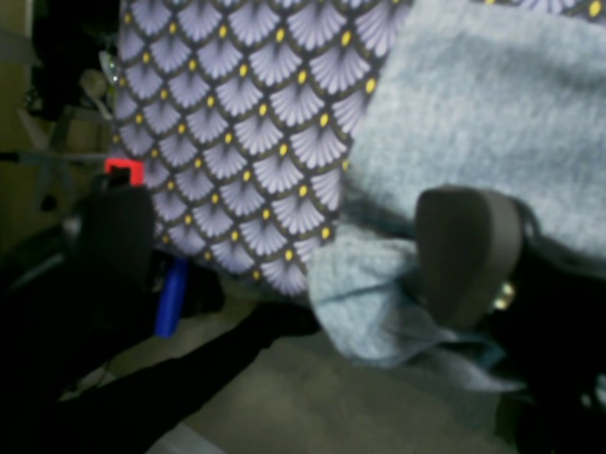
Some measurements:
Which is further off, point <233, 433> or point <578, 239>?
Point <233, 433> is farther.
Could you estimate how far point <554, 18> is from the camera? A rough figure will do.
I'd say 0.14 meters.
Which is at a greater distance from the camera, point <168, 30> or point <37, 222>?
Point <37, 222>, I'd say.
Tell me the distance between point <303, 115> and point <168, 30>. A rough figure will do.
Straight line: 0.11 meters.
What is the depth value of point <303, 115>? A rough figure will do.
0.19 meters from the camera.
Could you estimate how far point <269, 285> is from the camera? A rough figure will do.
Around 0.22 meters.
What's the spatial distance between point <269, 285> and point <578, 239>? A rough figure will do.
approx 0.16 meters
